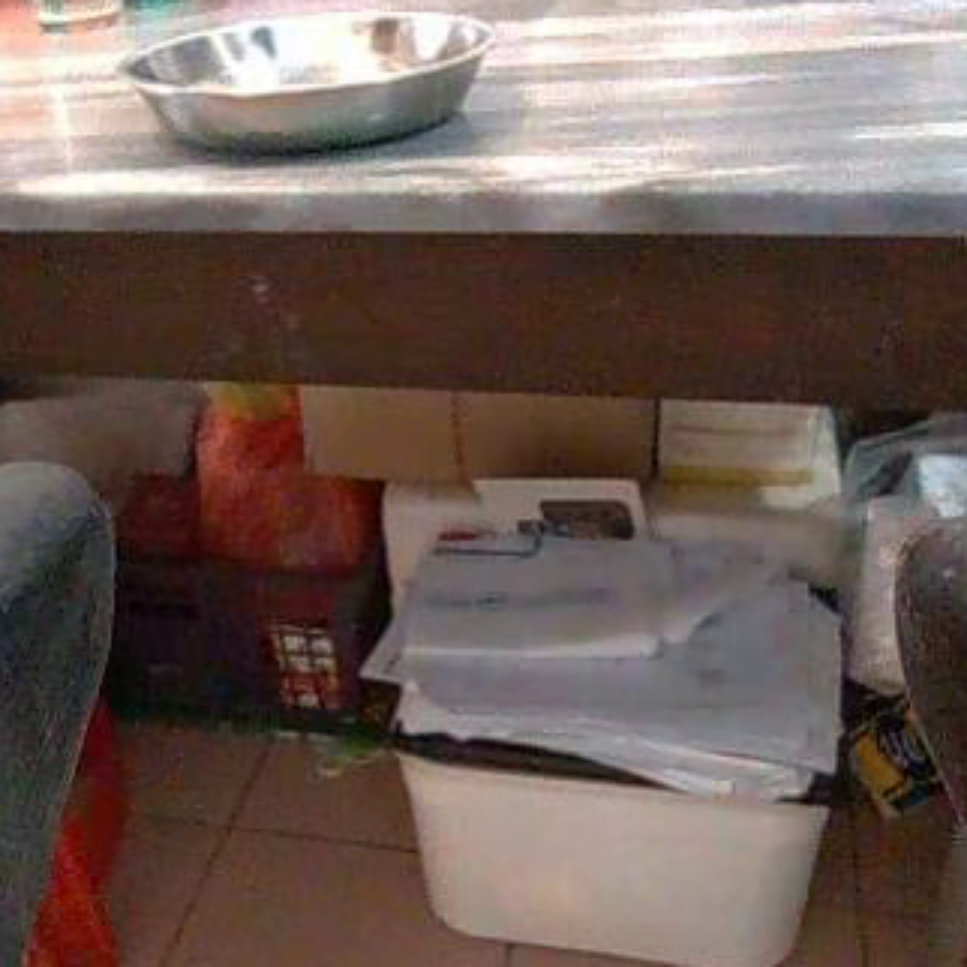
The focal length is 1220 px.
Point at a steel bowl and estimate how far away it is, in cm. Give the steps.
Pixel: (325, 94)
Edges: (149, 101), (483, 62)
Size in pixels = √((483 - 149)² + (101 - 62)²) = 336 px
Physical size ≈ 13.4 cm
Distance = focal length × physical size / size in pixels = 1220 × 13.4 / 336 = 48.7 cm
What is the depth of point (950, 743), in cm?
9.6
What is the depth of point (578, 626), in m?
0.920
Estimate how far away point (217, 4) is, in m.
0.844
